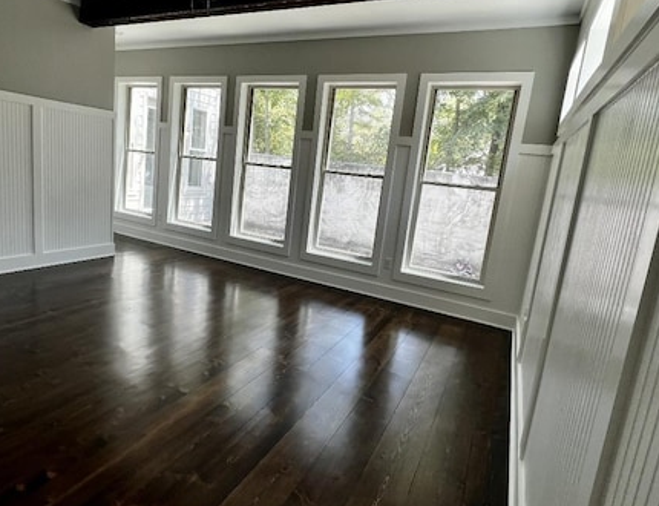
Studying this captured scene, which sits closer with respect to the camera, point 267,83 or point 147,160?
point 267,83

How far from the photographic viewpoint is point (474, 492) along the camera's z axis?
193 cm

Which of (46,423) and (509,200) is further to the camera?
(509,200)

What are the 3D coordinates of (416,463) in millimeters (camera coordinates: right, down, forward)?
(394, 1000, 2060)

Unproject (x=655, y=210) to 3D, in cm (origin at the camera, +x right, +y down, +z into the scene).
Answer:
(56, -8, 79)

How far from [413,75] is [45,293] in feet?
13.2

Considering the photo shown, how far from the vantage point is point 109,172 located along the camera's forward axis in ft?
15.1

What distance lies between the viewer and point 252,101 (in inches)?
196

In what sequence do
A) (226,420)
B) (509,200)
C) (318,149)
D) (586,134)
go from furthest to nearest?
(318,149), (509,200), (226,420), (586,134)

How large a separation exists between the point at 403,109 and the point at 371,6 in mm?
1013

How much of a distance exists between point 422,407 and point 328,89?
336cm

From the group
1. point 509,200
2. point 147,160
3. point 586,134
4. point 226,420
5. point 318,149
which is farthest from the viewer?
point 147,160

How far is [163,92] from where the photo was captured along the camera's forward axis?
17.5ft

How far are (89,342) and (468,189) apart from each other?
3.51 meters

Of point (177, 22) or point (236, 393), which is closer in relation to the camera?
point (236, 393)

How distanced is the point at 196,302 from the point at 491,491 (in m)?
2.66

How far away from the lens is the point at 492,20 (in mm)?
3638

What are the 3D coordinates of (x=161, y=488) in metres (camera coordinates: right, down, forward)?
(-0.70, 0.96, 1.65)

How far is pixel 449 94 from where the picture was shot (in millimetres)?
4036

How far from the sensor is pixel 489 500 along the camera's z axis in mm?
1900

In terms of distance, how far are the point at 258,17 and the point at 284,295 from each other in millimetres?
2812

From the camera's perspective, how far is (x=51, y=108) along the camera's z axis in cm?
385

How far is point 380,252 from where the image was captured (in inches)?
174
